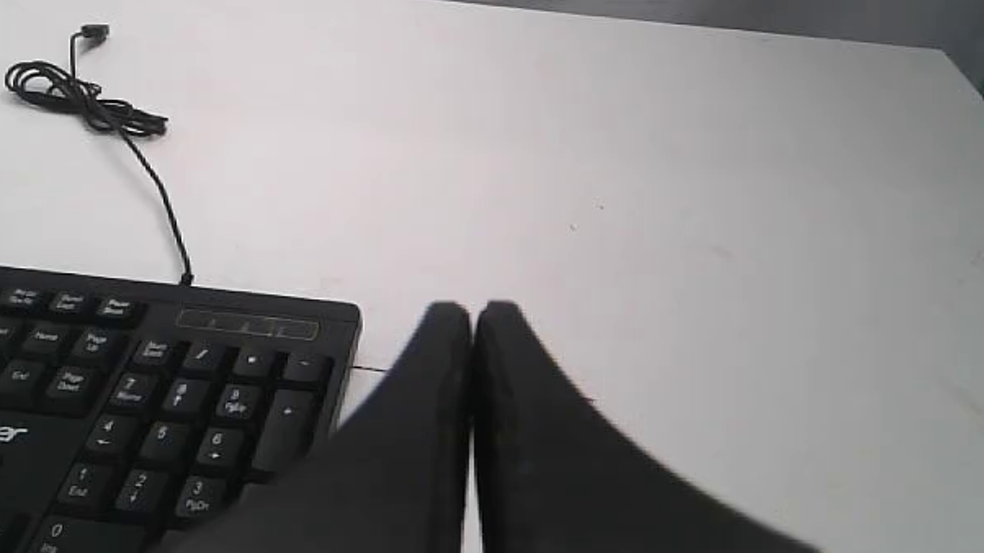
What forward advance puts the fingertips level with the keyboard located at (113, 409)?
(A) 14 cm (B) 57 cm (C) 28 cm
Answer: A
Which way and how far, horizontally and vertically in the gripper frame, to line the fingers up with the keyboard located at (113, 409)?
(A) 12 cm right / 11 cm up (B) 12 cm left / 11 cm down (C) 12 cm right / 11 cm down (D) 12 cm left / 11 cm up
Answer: B
